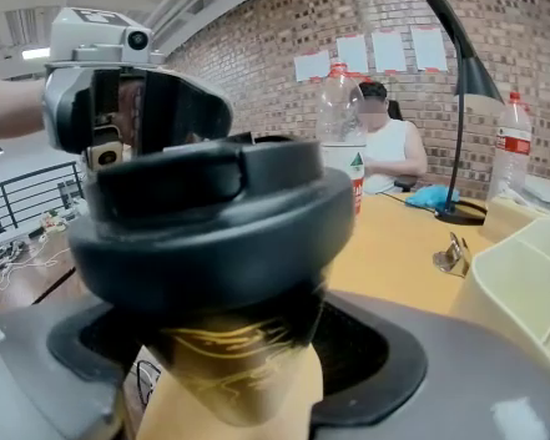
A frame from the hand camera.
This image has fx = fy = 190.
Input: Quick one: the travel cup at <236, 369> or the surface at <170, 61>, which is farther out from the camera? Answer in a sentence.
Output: Seen from the camera, of the surface at <170, 61> and the travel cup at <236, 369> the further one is the surface at <170, 61>.
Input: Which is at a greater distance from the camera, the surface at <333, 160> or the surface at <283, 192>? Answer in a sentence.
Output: Comparing how far the surface at <333, 160> and the surface at <283, 192> are from the camera, the farther is the surface at <333, 160>.
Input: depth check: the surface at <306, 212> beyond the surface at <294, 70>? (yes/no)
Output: no
